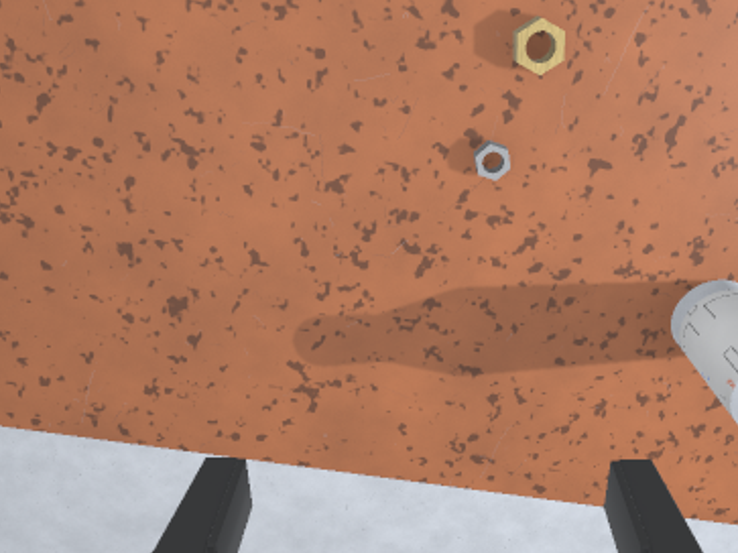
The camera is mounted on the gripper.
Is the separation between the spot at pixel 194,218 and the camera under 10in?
No
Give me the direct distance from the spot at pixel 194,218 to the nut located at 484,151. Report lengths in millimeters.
179mm
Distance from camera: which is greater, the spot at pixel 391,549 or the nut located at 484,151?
The spot at pixel 391,549
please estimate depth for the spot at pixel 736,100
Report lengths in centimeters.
38.8cm
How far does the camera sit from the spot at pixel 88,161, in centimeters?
41.4cm
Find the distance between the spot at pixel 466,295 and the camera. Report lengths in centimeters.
44.5cm
